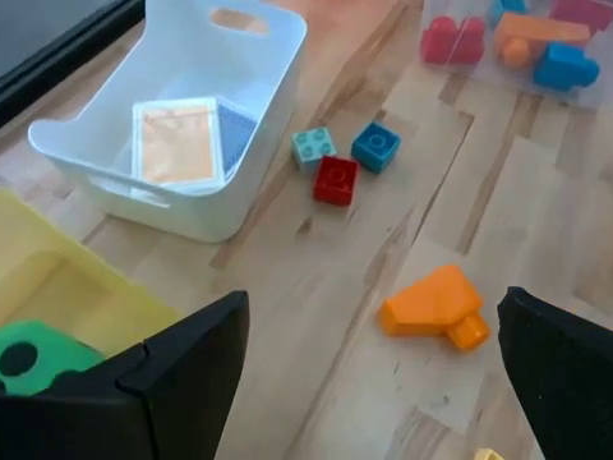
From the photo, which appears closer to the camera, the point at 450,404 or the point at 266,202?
the point at 450,404

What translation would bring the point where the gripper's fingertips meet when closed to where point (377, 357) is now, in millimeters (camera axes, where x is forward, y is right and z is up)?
(183, 33, -71)

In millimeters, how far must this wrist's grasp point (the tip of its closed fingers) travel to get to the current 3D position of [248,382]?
200

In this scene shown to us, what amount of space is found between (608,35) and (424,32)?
16.5 centimetres

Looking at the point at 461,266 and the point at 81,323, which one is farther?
the point at 461,266

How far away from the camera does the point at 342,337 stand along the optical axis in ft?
0.98

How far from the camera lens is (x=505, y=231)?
0.34 meters

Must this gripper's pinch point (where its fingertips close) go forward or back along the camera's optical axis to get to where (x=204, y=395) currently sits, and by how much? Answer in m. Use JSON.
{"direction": "back", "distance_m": 0.028}

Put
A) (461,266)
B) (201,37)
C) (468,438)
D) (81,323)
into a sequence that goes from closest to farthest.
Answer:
(468,438) → (81,323) → (461,266) → (201,37)

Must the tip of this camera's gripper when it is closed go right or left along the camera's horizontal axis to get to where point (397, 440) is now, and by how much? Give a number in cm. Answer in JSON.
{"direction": "right", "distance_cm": 4.3}

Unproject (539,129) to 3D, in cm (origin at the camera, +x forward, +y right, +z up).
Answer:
(40.3, 23.6, 10.2)

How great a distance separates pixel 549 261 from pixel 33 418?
37.1 cm

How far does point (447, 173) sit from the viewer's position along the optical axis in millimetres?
372

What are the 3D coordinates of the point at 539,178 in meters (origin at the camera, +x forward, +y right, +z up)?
(0.374, 0.219, 0.049)

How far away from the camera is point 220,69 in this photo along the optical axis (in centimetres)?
40.9

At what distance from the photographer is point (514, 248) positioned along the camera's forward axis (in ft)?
1.11

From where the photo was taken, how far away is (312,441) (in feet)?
0.87

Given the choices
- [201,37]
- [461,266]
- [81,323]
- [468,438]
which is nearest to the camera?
[468,438]

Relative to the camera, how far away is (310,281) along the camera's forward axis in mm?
318

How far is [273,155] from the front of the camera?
0.37 metres

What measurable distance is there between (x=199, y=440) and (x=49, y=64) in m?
0.43

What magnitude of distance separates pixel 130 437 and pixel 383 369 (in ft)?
0.83

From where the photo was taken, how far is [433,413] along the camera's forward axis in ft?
0.90

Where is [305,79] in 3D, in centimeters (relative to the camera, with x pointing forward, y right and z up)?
(42.2, 0.0, 15.2)

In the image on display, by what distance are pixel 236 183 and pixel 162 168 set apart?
7.0cm

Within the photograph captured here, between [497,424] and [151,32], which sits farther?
[151,32]

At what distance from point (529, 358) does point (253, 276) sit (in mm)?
249
